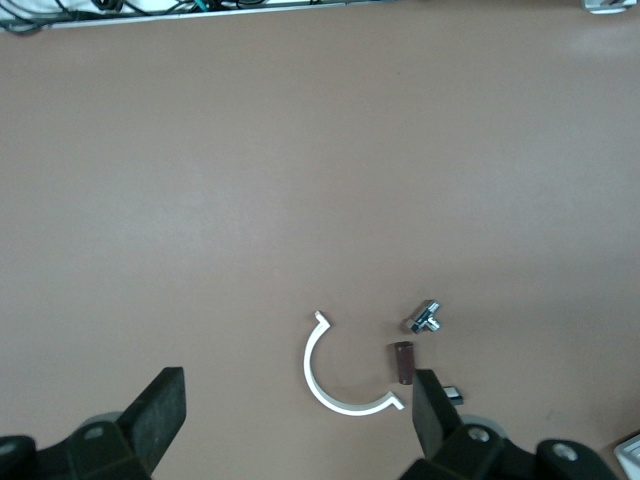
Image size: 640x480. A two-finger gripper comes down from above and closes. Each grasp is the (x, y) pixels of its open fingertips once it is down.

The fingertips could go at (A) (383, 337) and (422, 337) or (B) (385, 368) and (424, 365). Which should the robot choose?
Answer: B

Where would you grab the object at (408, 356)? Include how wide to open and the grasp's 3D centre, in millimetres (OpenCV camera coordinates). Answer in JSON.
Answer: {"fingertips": [[389, 363], [418, 360]], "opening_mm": 47, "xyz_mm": [129, 187, 617]}

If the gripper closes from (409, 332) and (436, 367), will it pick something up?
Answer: No

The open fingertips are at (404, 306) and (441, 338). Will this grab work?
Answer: Yes

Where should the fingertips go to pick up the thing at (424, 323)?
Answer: [[413, 306], [439, 332]]

